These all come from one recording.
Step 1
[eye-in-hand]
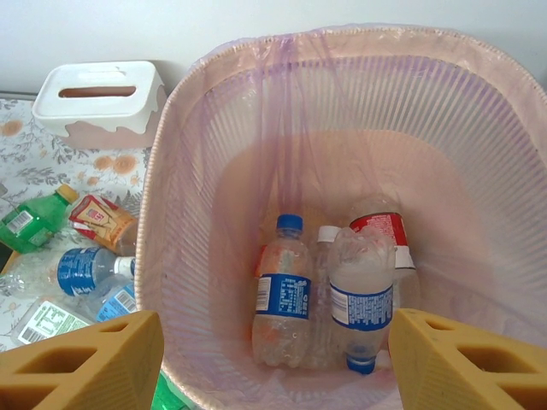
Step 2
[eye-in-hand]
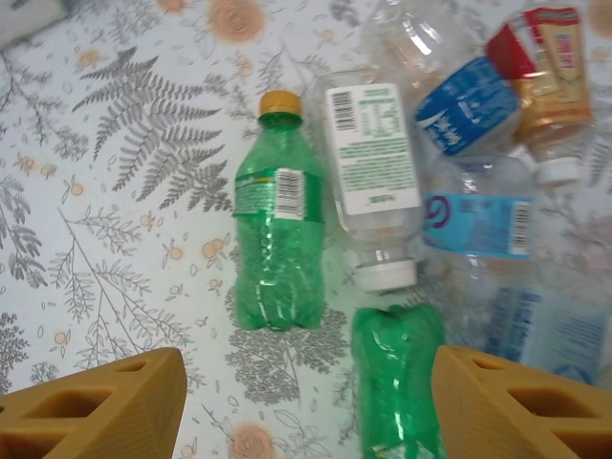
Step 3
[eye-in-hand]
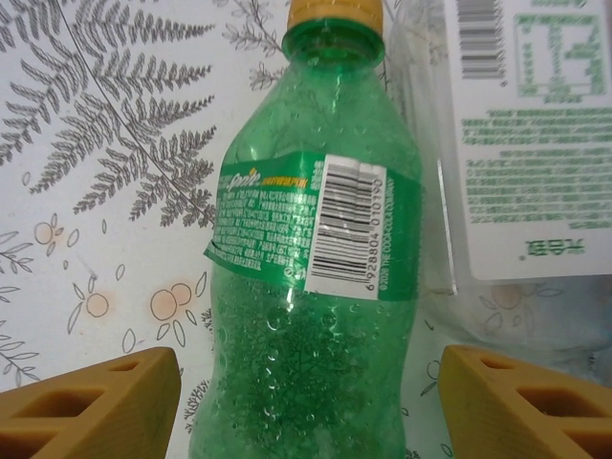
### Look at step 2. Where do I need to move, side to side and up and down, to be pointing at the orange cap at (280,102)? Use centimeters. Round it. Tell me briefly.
Roughly 2cm left and 4cm up.

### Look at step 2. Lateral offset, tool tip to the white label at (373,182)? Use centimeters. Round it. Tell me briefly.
Just about 4cm right.

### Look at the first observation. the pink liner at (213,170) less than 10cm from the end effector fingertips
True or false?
false

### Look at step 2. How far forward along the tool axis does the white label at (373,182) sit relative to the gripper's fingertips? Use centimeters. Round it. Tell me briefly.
18cm or so.

